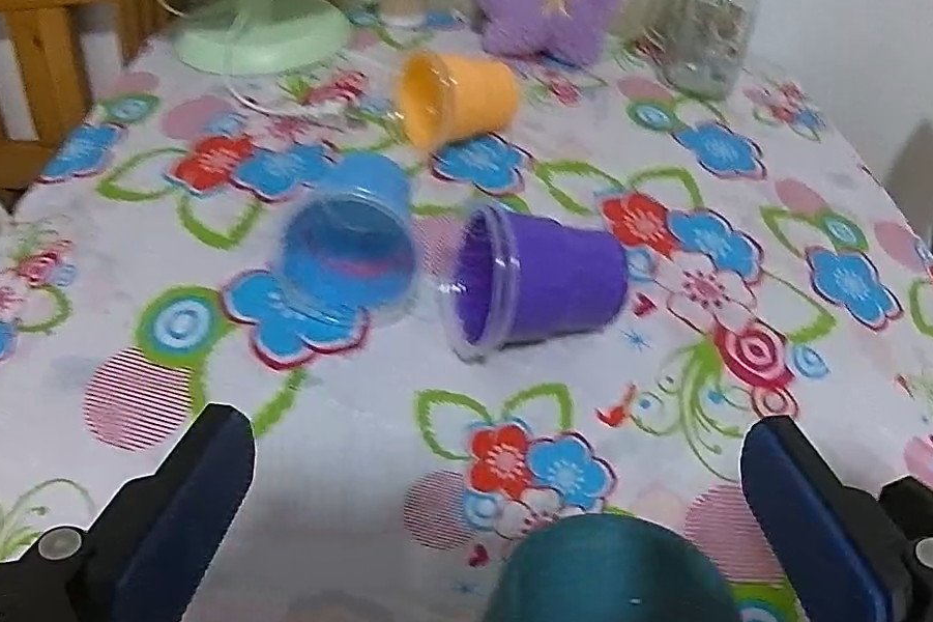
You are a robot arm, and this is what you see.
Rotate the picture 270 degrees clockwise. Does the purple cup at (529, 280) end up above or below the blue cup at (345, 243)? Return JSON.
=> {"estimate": "above"}
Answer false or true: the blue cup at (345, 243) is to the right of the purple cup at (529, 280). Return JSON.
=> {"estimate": "false"}
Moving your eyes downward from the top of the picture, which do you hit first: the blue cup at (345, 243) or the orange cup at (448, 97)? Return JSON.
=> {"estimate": "the orange cup"}
